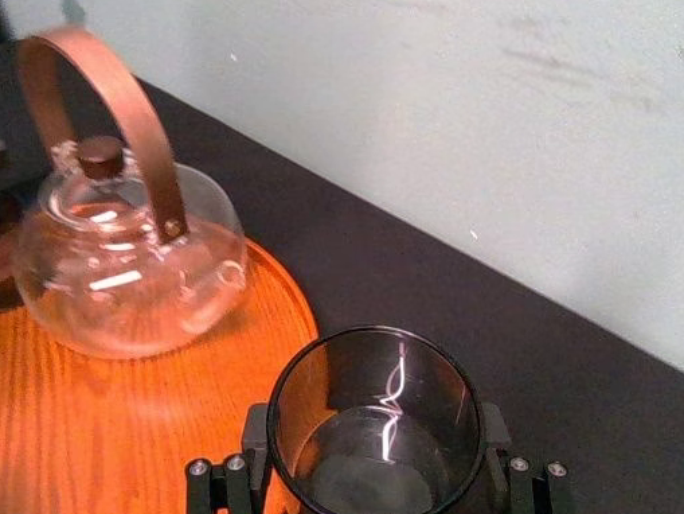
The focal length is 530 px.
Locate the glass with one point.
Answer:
(375, 428)

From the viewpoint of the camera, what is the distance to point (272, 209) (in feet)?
1.550

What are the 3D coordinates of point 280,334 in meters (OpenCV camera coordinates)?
(-0.042, 0.053, 0.362)

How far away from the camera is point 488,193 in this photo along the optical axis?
15.22 inches

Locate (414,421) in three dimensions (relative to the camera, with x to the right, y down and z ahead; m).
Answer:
(0.027, 0.062, 0.198)

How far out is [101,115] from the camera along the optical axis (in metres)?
0.604

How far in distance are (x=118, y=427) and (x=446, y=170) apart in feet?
0.932

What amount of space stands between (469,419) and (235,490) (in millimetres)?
77

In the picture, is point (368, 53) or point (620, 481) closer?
point (620, 481)

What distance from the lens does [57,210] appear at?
315 mm

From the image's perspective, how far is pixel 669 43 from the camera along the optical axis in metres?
0.264

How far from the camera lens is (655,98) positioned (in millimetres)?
280

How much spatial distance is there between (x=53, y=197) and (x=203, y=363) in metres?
0.137

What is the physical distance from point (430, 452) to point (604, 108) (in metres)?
0.226

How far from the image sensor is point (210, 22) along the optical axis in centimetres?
51.7

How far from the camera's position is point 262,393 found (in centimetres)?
32.6

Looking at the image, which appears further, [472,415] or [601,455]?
[601,455]

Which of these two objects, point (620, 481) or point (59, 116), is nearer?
point (620, 481)
